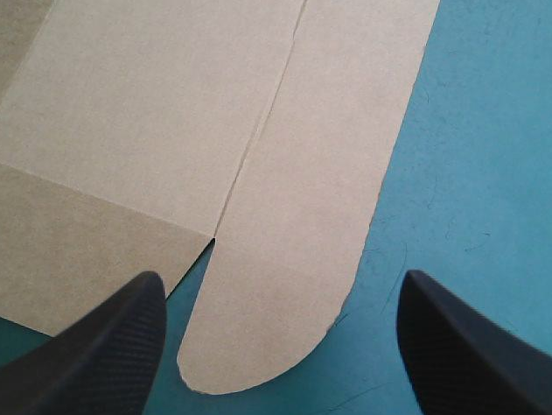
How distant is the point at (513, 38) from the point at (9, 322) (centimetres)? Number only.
42.0

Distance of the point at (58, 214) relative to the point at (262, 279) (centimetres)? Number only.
15.3

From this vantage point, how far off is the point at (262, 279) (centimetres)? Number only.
30.0

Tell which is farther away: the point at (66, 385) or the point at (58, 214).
point at (58, 214)

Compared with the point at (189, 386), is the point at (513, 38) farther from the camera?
Yep.

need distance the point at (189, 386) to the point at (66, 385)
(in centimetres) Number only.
23.3

